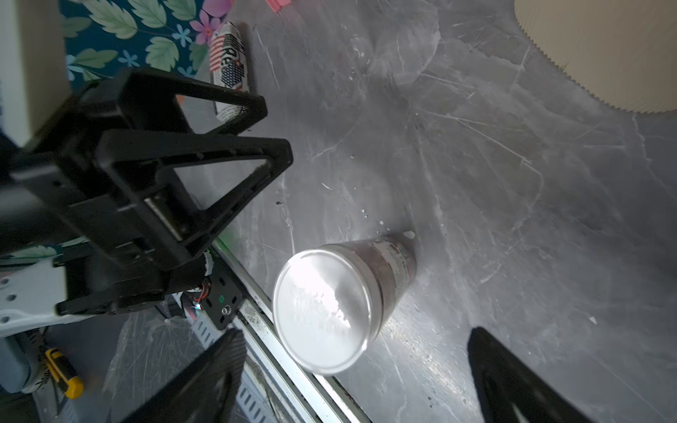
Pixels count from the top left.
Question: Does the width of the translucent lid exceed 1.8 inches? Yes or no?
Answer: yes

